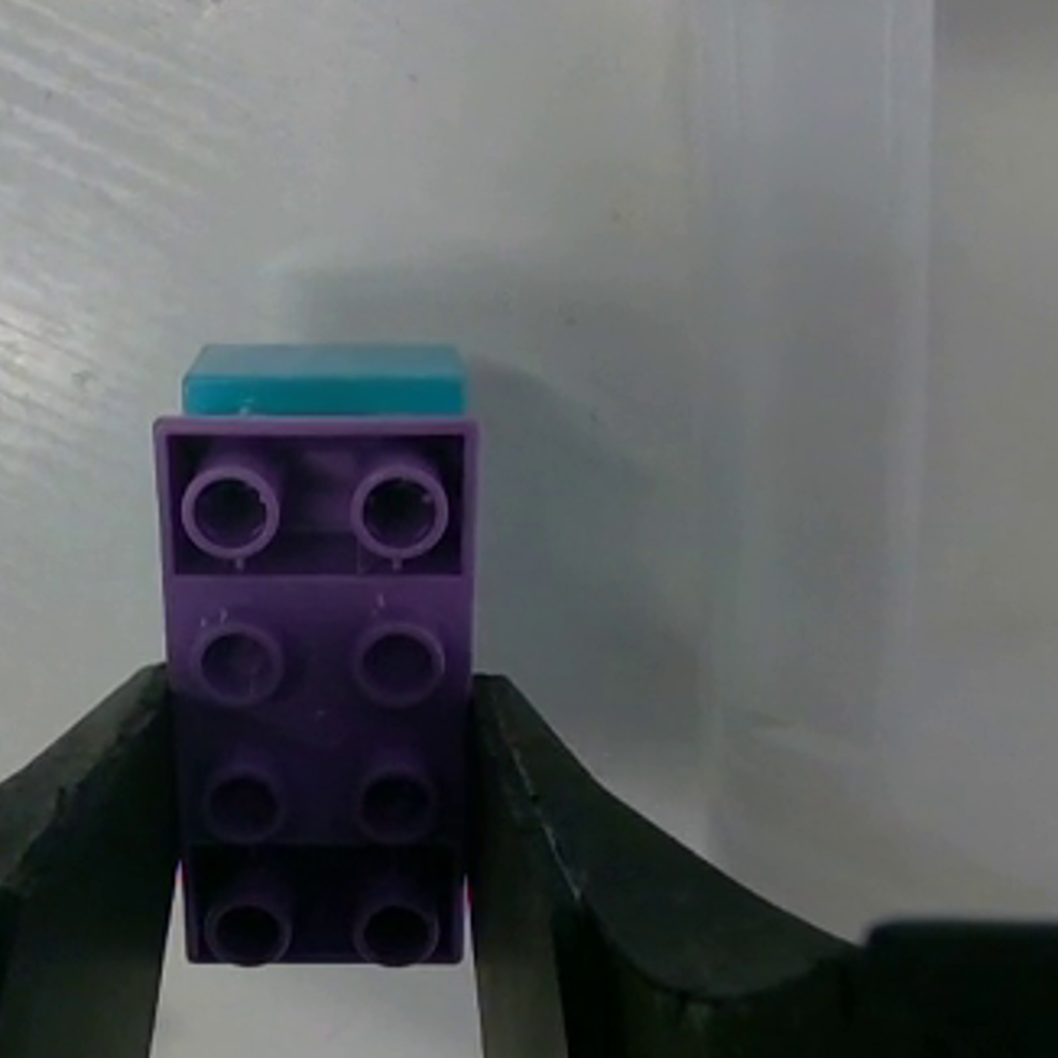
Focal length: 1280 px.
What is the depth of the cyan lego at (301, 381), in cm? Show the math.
True size: about 3.0 cm
Endpoints: (183, 381), (465, 381)
Size in the image = 465 - 183 = 282 px
Distance = focal length * true size / size in the image = 1280 * 3.0 / 282 = 13.6 cm
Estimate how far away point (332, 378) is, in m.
0.14
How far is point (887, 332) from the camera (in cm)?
17.5
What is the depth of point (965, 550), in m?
0.19
